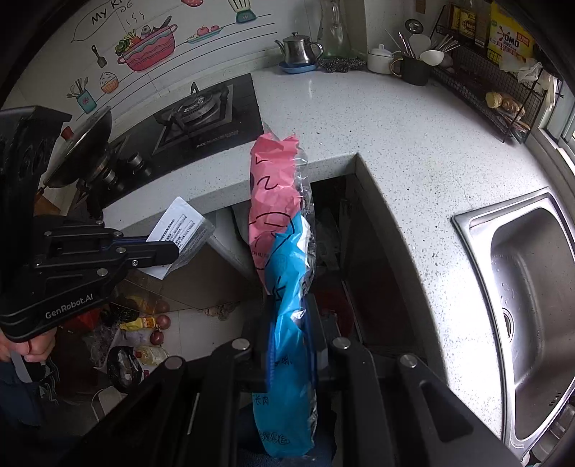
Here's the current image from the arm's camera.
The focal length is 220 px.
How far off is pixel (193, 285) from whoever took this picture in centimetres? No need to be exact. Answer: ~74 cm.
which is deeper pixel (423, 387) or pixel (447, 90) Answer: Pixel (447, 90).
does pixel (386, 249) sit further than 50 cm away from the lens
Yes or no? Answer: No.
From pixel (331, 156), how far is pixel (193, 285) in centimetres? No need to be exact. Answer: ~66 cm.
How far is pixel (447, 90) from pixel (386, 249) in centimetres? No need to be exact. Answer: ~55 cm.
